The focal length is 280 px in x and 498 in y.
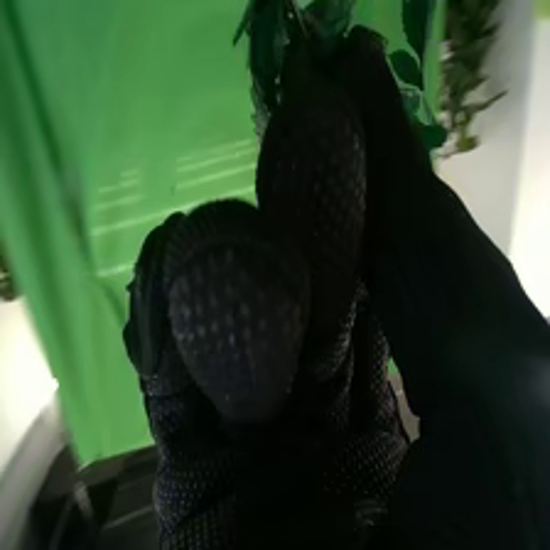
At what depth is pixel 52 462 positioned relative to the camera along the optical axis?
10.641ft

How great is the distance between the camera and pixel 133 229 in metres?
1.232

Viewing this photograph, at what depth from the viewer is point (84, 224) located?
1186mm

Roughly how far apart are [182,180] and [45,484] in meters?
3.258

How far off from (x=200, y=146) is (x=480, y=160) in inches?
101.42

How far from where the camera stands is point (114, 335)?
129.5 cm

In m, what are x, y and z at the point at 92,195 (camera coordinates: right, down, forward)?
(-0.790, -0.187, 1.171)

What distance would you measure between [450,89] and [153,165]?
8.039ft

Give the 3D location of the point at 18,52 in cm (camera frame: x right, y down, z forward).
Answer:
(-97.2, -46.6, 103.6)

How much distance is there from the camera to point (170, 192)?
121.9cm

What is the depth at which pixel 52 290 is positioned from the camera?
1202 mm

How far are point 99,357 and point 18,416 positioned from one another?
8.311 feet

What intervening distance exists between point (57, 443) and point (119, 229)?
3.189m

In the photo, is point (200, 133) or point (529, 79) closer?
point (200, 133)

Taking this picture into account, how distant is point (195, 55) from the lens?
110.8cm

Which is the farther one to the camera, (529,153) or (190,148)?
(529,153)

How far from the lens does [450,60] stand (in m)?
2.341

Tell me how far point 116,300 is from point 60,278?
22.9cm

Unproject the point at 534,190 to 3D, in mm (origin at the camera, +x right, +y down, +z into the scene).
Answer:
(2012, -368, 2161)

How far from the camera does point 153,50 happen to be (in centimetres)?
108.0

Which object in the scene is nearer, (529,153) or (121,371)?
(121,371)
